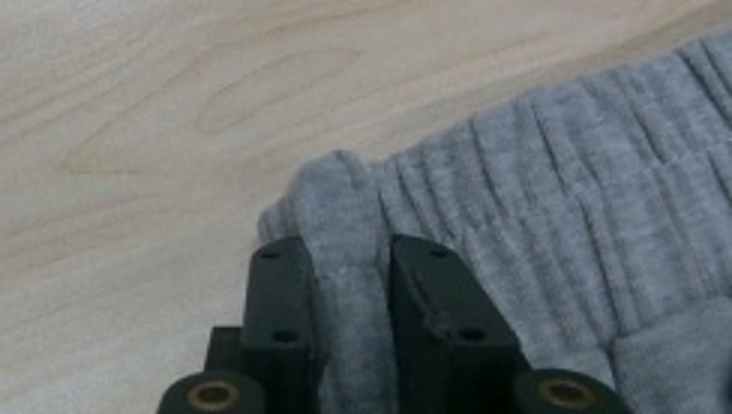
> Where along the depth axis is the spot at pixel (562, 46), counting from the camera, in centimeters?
14.5 cm
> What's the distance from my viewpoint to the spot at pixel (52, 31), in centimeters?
13.1 cm
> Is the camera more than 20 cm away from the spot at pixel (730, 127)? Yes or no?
No
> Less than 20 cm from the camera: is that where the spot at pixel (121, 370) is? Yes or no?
Yes
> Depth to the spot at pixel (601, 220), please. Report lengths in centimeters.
10.4 cm
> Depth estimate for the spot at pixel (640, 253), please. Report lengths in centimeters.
10.2 cm
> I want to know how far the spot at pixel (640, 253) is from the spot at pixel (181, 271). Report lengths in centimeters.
7.6 cm
